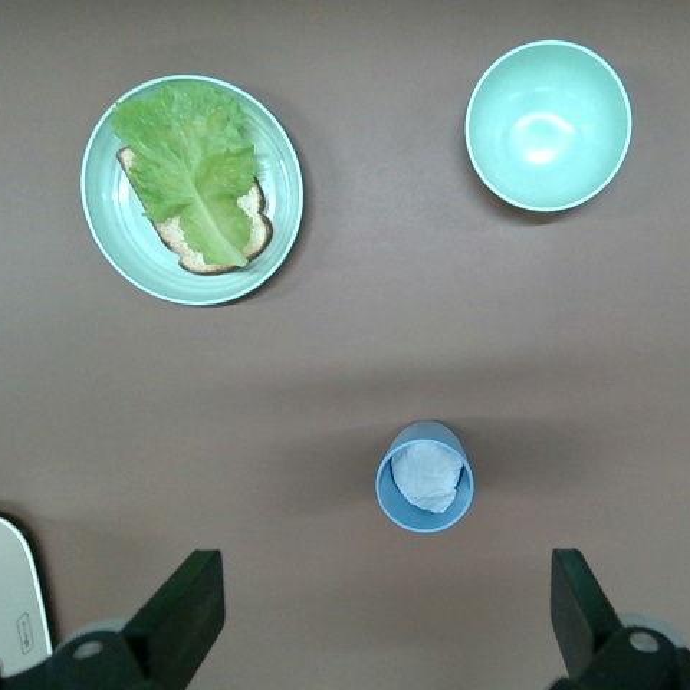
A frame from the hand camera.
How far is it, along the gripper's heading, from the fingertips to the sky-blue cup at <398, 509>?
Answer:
11.8 in
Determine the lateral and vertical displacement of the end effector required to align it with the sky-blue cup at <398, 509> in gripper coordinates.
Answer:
0.5 in to the left, 3.9 in down
